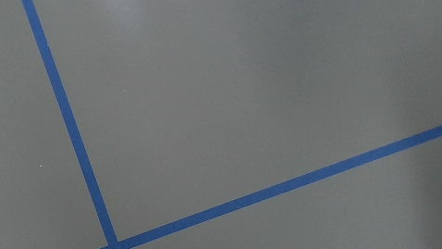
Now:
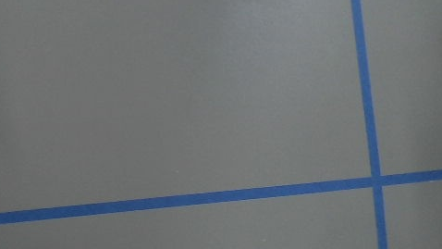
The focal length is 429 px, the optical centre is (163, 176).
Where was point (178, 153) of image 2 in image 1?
[304, 132]
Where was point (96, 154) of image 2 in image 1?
[231, 152]
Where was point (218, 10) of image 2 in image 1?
out of view
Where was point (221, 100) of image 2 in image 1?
[331, 72]
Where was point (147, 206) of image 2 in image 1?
[289, 187]
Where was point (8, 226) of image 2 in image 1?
[173, 235]
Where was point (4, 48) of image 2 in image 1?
[127, 81]
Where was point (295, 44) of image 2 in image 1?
[386, 1]
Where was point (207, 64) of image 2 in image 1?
[309, 43]
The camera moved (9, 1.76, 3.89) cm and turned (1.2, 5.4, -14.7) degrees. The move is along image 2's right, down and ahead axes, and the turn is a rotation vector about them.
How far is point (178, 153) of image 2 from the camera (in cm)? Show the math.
Same point in image 1: (304, 132)
Lens distortion: small
Without the rotation = (304, 132) rotated by (-1.2, -5.4, 14.7) degrees = (266, 173)
Disparity in x = 266 - 178 = 88 px
Pixels from centre = 266 - 163 = 103 px
Depth = (focal length · move right - pixels from centre · move ahead) / disparity = (429 · 9 - 103 · 3.89) / 88 = (3861 - 400.67) / 88 = 3460.33 / 88 = 39.3 cm
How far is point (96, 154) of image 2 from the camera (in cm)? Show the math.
Same point in image 1: (231, 152)
Lens distortion: small
Without the rotation = (231, 152) rotated by (-1.2, -5.4, 14.7) degrees = (193, 174)
Disparity in x = 193 - 96 = 97 px
Pixels from centre = 193 - 163 = 30 px
Depth = (focal length · move right - pixels from centre · move ahead) / disparity = (429 · 9 - 30 · 3.89) / 97 = (3861 - 116.7) / 97 = 3744.3 / 97 = 38.6 cm
